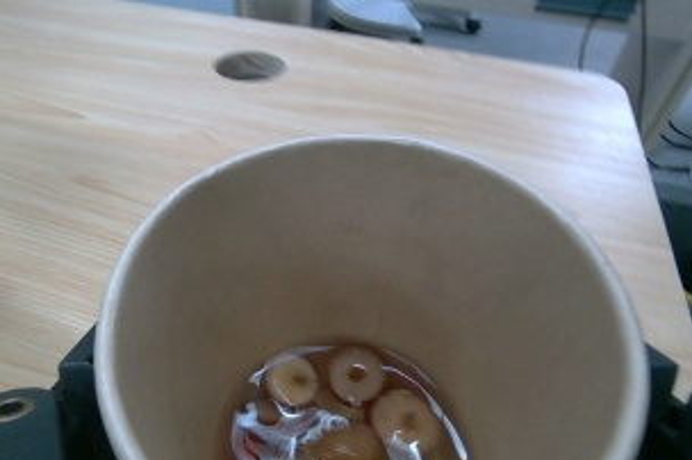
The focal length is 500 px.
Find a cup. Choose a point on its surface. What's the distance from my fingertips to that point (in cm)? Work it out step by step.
Where the fingertips would meet: at (338, 302), depth: about 11.2 cm
Cup: at (358, 237), depth: about 11.5 cm
Forward = object depth - fingertip depth = 11.5 - 11.2 = 0.3 cm
Right of the fingertips: about 0.5 cm
Down from the fingertips: about -1.5 cm
Total distance = sqrt(forward^2 + right^2 + down^2) = sqrt(0.3^2 + 0.5^2 + (-1.5)^2) = 1.6 cm
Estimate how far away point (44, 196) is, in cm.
23.6
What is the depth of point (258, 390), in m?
0.131
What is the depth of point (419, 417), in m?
0.126
